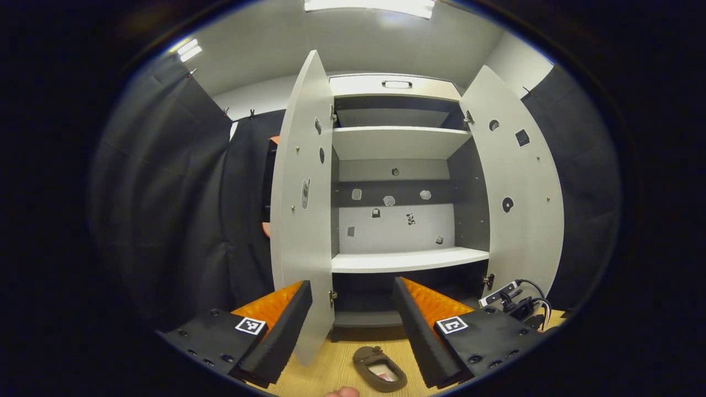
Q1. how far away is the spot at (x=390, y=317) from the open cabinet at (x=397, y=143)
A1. 71.4 cm.

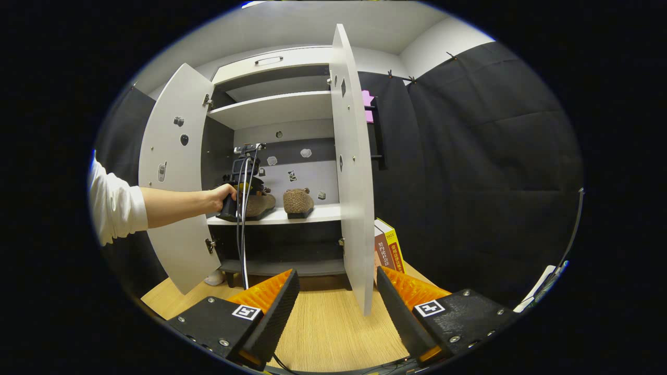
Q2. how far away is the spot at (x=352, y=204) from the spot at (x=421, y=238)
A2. 84.1 cm.

